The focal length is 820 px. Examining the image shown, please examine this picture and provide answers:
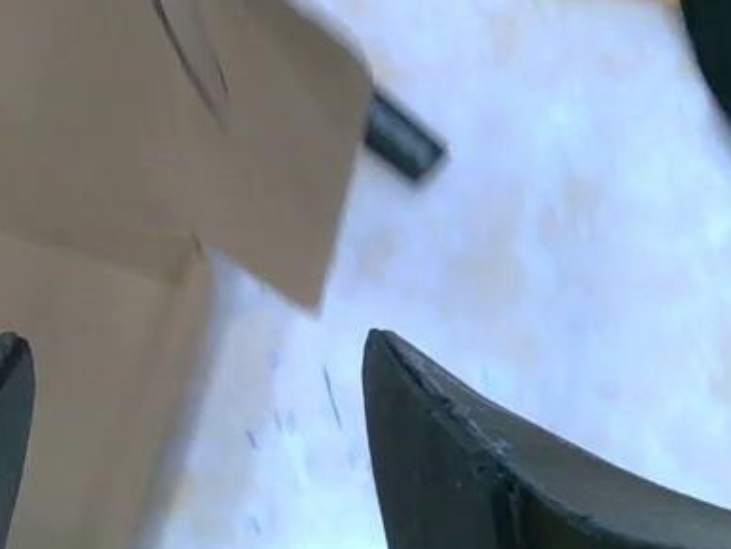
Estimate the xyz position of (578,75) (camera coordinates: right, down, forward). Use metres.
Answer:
(0.099, -0.096, 0.411)

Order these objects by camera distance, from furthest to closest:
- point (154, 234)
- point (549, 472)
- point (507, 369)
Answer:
point (507, 369), point (154, 234), point (549, 472)

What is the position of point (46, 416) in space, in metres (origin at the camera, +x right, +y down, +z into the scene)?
(-0.139, 0.063, 0.344)

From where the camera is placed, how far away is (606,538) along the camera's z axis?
0.218 ft

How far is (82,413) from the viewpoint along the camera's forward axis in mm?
346

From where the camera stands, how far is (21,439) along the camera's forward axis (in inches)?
5.23

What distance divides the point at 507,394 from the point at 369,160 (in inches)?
4.77

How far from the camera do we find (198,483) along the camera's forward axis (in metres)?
0.346

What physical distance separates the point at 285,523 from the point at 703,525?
29.1 cm

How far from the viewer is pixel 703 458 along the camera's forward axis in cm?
37.2

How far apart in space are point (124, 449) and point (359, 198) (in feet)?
0.506

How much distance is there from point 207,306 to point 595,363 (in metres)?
0.169

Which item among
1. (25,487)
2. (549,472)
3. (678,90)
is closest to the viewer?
(549,472)

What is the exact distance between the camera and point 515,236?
0.387m

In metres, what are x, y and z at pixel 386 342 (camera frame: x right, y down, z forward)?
(0.003, 0.011, 0.143)

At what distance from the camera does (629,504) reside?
8.2 cm

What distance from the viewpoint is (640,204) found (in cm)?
39.8

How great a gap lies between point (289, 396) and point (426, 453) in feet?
0.827

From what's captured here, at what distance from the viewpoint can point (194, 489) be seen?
34.5 cm

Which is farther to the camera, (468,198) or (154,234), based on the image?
(468,198)

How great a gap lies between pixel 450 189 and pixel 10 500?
0.291m

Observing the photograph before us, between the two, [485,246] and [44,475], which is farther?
[485,246]

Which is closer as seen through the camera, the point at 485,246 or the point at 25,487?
the point at 25,487
